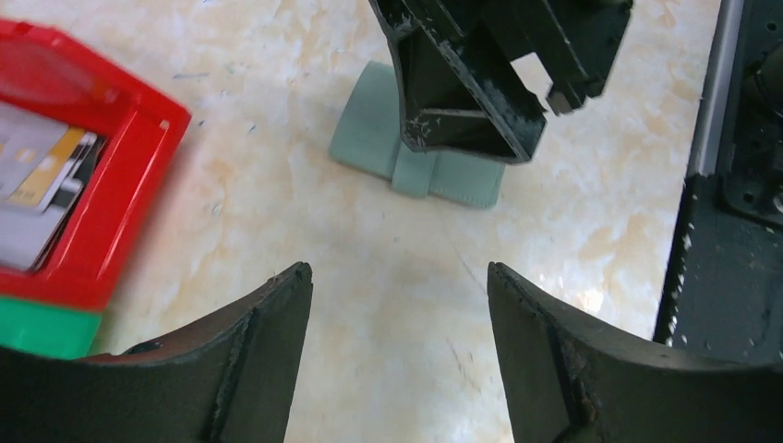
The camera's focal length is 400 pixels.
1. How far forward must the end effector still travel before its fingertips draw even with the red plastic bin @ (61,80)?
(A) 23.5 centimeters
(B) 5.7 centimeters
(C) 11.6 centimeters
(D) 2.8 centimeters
(C)
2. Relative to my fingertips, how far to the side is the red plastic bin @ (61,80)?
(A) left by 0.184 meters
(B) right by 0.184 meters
(A)
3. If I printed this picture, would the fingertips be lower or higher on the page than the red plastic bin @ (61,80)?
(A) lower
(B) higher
(A)
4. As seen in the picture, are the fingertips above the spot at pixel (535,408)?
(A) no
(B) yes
(B)
